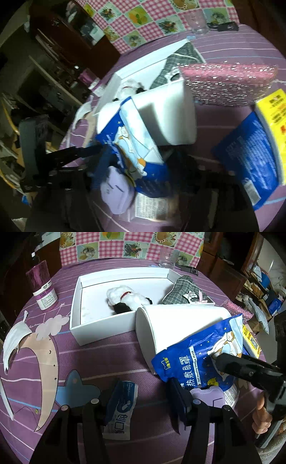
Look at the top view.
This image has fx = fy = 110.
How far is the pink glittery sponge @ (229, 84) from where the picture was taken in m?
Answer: 0.070
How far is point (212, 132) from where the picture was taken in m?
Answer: 0.112
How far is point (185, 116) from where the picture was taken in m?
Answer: 0.090
